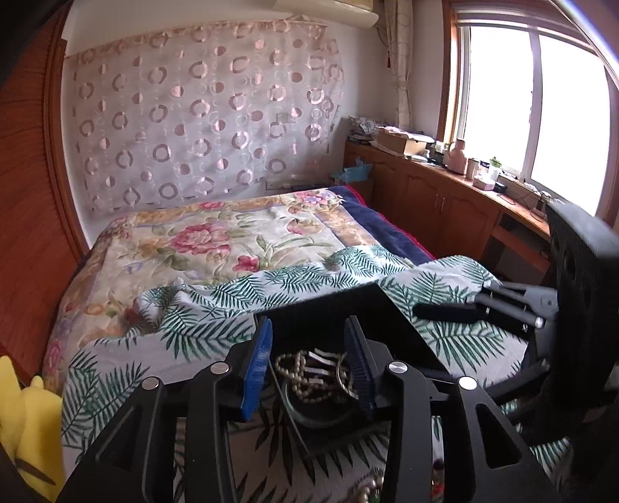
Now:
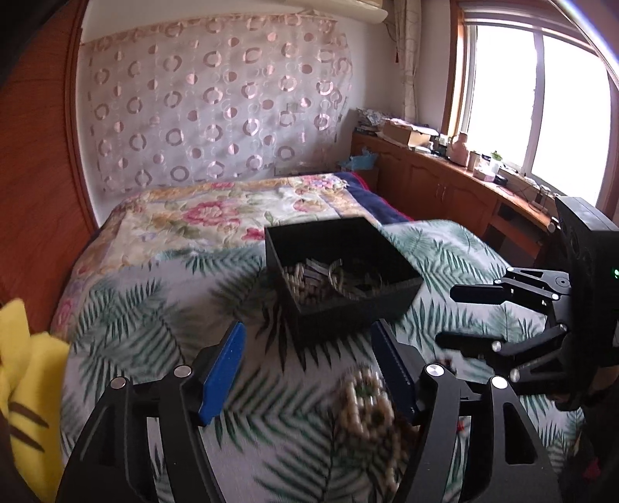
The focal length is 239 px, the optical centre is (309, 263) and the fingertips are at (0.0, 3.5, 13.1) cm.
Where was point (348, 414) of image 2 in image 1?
out of view
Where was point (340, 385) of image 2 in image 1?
[353, 494]
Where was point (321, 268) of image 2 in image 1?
[327, 360]
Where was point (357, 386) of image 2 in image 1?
[370, 494]
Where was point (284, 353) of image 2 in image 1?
[289, 464]
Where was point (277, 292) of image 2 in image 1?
[276, 391]
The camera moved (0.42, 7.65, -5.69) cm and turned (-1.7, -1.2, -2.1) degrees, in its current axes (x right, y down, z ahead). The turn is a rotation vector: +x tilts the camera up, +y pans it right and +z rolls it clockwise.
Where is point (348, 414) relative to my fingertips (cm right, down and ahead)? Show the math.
Match in image 1: out of view, so can't triangulate
Depth: about 15.1 cm
Right of the camera: about 2.9 cm
Down from the camera: about 11.3 cm
From the fingertips = (right, down, depth) - fingertips = (2.9, 11.3, 15.1) - (0.0, 3.5, 13.1) = (2.9, 7.8, 2.0) cm
Would closing now pinch that exact spot? no
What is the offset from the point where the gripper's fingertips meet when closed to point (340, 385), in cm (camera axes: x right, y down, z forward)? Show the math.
Match in image 1: (353, 494)
Lens distortion: too large to triangulate
Depth: about 18.0 cm
Right of the camera: about 2.6 cm
Down from the camera: about 10.3 cm
From the fingertips = (right, down, depth) - fingertips = (2.6, 10.3, 18.0) - (0.0, 3.5, 13.1) = (2.6, 6.8, 4.9) cm
Would closing now pinch that exact spot? no
